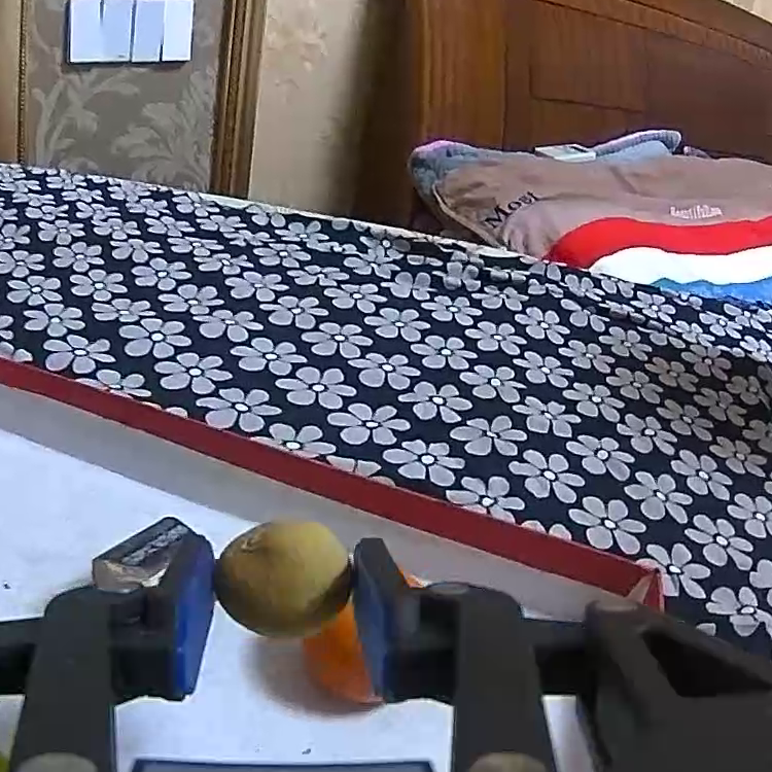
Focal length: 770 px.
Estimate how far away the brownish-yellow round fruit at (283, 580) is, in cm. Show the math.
True size ≈ 2.2 cm
Edges: (283, 521), (283, 637)
Size in pixels = 637 − 521 = 116 px
Distance from the camera = focal length × true size / size in pixels = 770 × 2.2 / 116 = 14.6 cm
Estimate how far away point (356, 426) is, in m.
0.368
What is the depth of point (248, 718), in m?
0.220
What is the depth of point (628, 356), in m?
0.468
